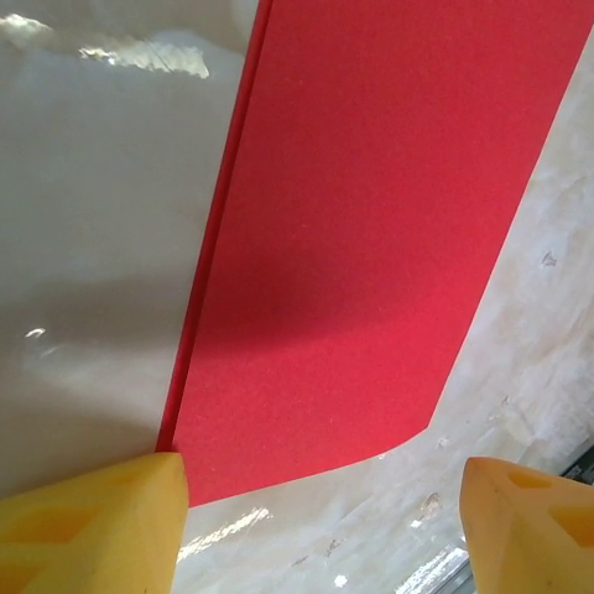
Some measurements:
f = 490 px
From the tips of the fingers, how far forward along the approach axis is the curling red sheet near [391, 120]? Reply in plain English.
The gripper's remaining advance to be level with the curling red sheet near [391, 120] is 3.0 centimetres.
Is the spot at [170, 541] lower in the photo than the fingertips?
Yes.
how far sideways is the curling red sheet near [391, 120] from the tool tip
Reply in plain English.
The off-center distance of the curling red sheet near [391, 120] from the gripper centerline is 1.2 centimetres to the right.
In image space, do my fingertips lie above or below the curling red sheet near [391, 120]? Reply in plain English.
In the image, the fingertips are below the curling red sheet near [391, 120].
